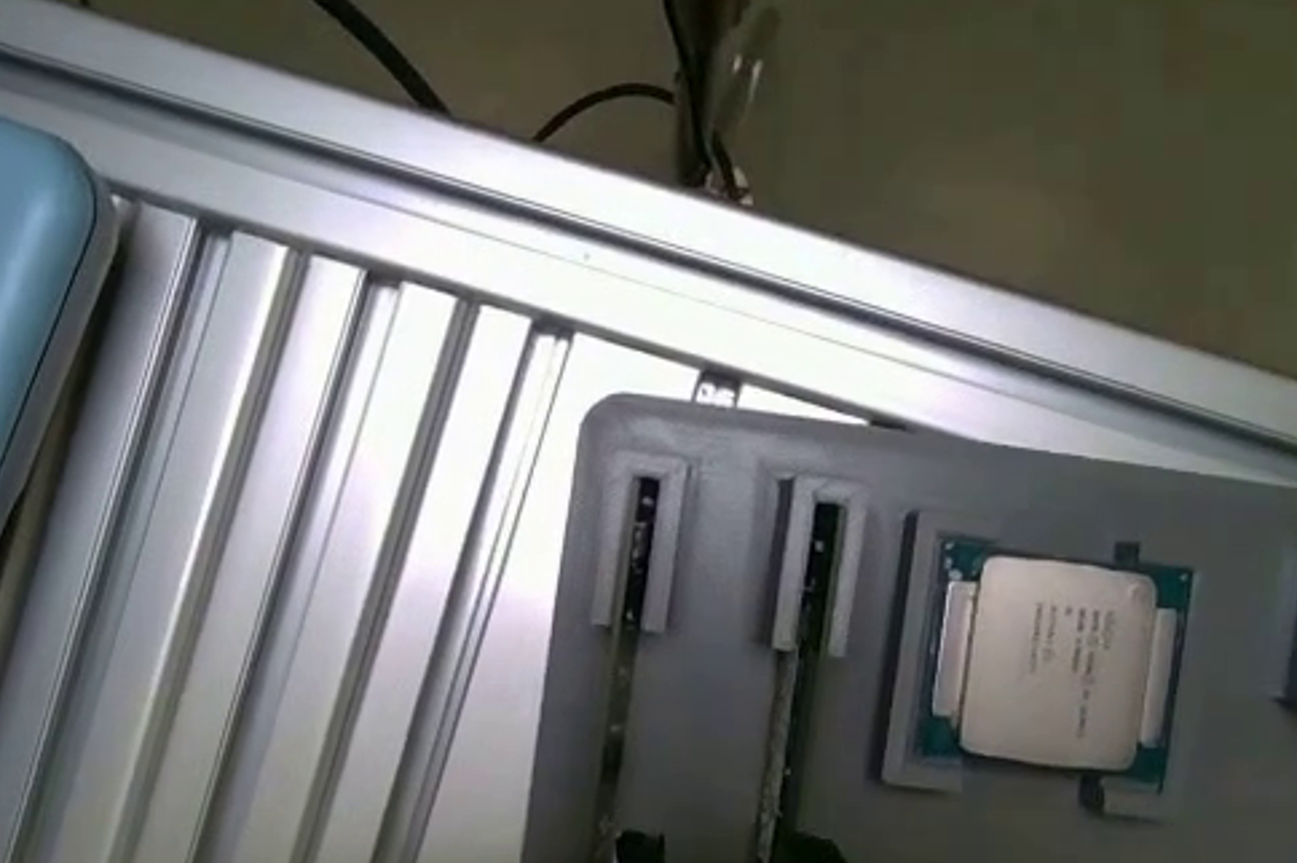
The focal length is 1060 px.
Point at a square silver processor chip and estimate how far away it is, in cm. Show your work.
Location: (1062, 631)
Opposite edges: (1044, 765), (1069, 563)
Size in pixels = √((1069 − 1044)² + (765 − 563)²) = 204 px
True size ≈ 4.2 cm
Distance = focal length × true size ÷ size in pixels = 1060 × 4.2 ÷ 204 = 21.8 cm
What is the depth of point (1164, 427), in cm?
24.2
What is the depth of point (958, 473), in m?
0.231
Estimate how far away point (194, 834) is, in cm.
23.9
